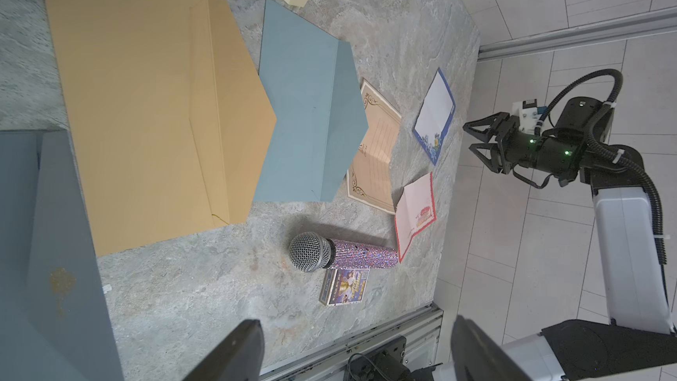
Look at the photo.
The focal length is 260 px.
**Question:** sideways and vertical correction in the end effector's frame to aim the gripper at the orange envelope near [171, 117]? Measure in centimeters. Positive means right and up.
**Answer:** [-17.5, 2.6]

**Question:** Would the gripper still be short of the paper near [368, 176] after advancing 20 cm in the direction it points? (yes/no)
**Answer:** yes

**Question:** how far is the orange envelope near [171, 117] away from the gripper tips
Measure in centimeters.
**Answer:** 25.4

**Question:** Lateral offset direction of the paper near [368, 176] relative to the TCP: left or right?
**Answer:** right

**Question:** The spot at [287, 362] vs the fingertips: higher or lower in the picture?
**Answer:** lower

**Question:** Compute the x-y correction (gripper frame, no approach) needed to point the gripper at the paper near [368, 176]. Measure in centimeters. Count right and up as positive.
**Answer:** [1.6, -10.4]

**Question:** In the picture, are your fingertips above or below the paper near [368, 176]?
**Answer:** below

